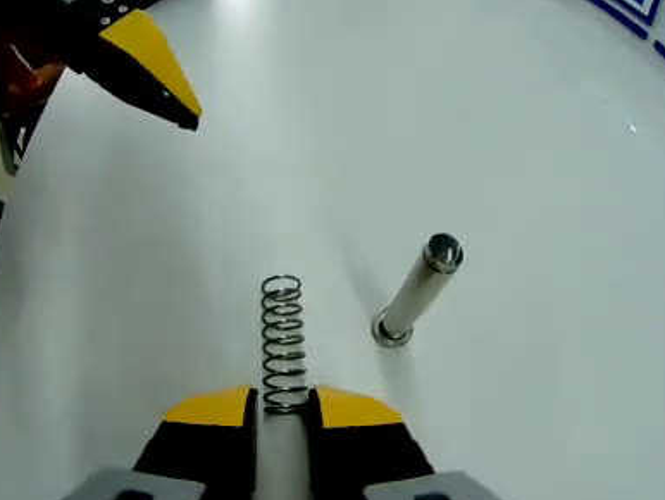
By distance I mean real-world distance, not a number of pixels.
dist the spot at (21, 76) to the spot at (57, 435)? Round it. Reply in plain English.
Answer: distance from the spot at (21, 76) to the spot at (57, 435) is roughly 7 inches
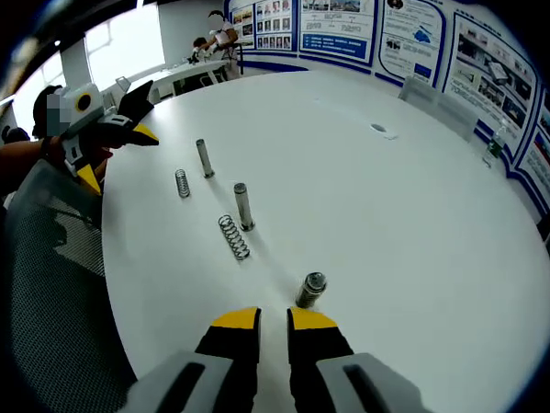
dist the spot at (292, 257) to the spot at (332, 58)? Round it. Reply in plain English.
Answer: distance from the spot at (292, 257) to the spot at (332, 58) is roughly 106 inches
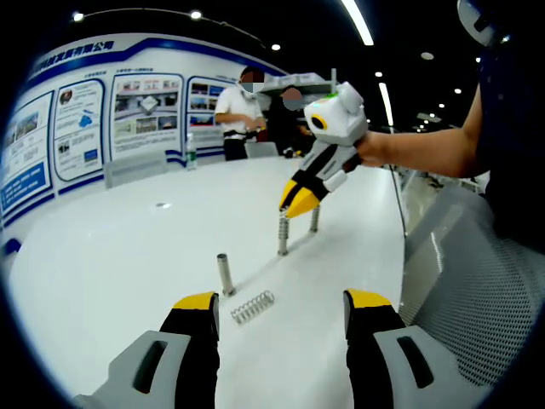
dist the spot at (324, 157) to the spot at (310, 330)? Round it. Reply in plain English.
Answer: distance from the spot at (324, 157) to the spot at (310, 330) is roughly 9 inches
